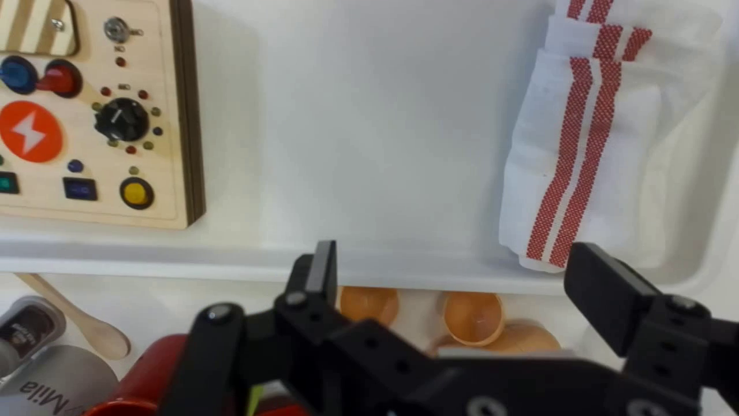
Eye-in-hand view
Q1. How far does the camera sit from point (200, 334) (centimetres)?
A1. 9.8

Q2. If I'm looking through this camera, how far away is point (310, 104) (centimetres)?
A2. 28.5

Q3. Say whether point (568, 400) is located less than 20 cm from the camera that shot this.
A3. yep

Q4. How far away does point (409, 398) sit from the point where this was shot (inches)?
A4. 3.0

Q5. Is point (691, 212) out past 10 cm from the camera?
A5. yep

